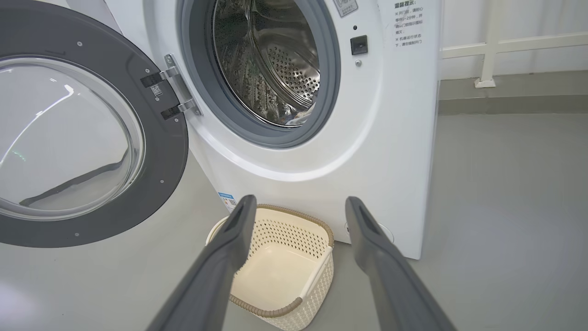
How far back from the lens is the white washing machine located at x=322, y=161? 44.0 centimetres
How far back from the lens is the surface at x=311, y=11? 29.3 centimetres
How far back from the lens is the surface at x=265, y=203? 59.9 centimetres
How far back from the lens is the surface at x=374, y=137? 34.1 centimetres
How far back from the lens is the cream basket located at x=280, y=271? 56.7 centimetres
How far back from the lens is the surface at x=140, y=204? 50.4 centimetres
